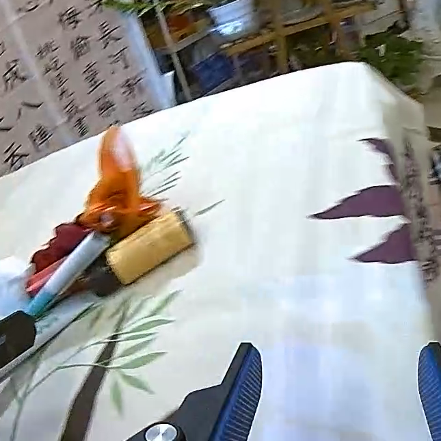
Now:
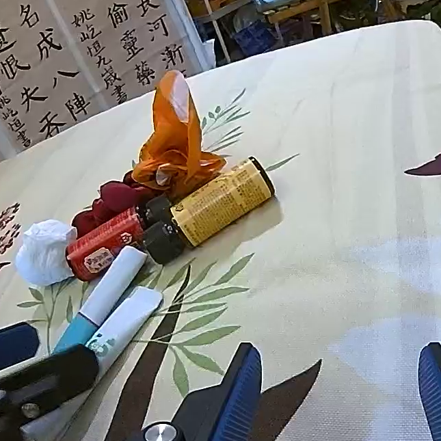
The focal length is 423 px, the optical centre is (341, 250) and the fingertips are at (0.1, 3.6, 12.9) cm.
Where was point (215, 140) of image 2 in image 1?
[156, 184]
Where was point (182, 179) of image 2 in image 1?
[126, 221]
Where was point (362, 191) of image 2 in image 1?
[272, 234]
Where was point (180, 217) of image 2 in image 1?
[116, 258]
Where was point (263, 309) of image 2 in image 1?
[186, 337]
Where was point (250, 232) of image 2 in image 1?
[177, 271]
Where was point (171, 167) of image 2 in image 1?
[115, 211]
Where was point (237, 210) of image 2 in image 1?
[164, 253]
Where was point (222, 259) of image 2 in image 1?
[153, 295]
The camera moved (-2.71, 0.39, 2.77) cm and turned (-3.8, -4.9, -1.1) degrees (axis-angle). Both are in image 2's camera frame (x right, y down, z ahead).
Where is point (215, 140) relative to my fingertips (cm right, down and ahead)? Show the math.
Match in image 1: (156, 184)
Lens distortion: too large to triangulate
Depth ≈ 29.1 cm
Right of the camera ≈ -9.1 cm
Down from the camera ≈ -8.0 cm
Offset = (right, down, depth) - fingertips = (-9.1, -8.0, 29.1) - (0.1, 3.6, 12.9) = (-9.2, -11.6, 16.2) cm
Is that point where the fingertips would close? no
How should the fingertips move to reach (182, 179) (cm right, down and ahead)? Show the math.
Match in image 1: (126, 221)
Lens distortion: too large to triangulate
Depth ≈ 21.7 cm
Right of the camera ≈ -8.6 cm
Down from the camera ≈ -3.8 cm
Offset = (right, down, depth) - fingertips = (-8.6, -3.8, 21.7) - (0.1, 3.6, 12.9) = (-8.7, -7.4, 8.8) cm
Is that point where the fingertips would close? no
